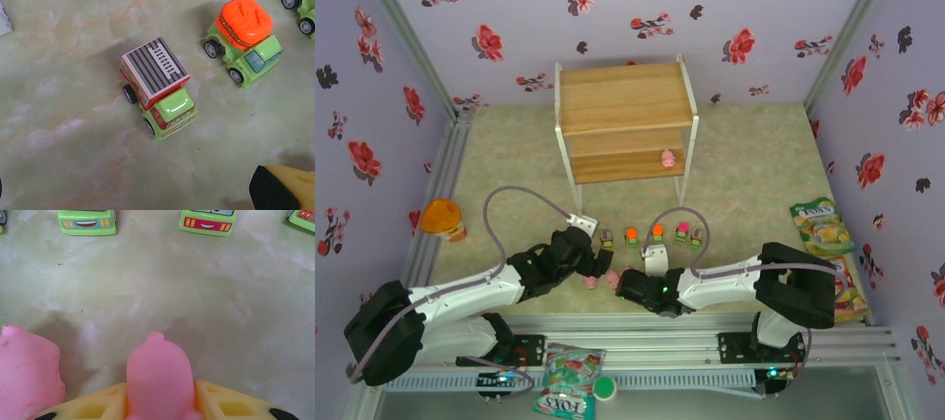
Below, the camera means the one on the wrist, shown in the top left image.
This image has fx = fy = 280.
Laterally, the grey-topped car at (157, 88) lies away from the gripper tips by 1.5 centimeters right.
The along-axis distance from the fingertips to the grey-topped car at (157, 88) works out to 5.3 centimeters.
